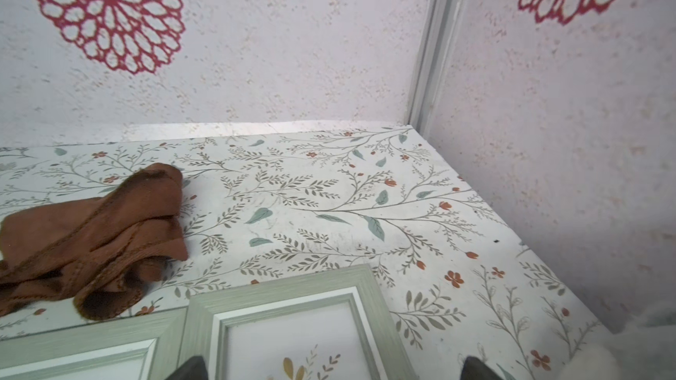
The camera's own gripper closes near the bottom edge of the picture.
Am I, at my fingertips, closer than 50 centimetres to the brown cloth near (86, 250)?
yes

